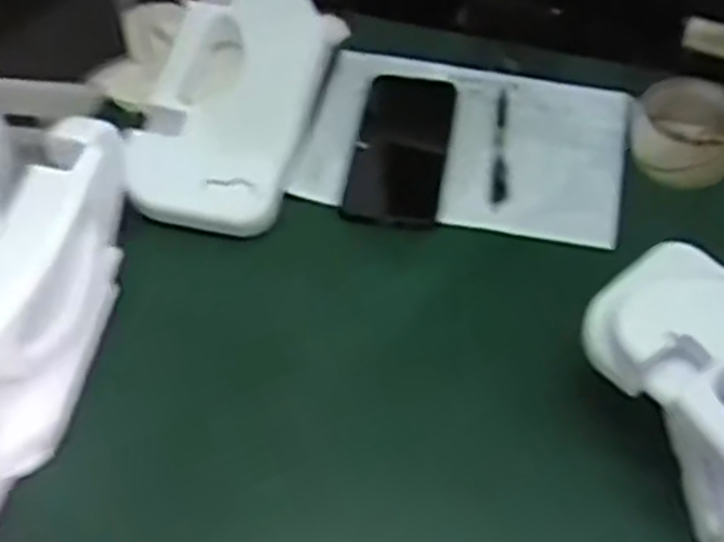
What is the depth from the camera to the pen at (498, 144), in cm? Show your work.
Edge pixels: (499, 91), (499, 204)
Real span parallel to the image plane ≈ 10.0 cm
Span in pixels = 204 - 91 = 113 px
Focal length ≈ 850 px
Depth = focal length × real span / span in pixels = 850 × 10.0 / 113 = 75.2 cm
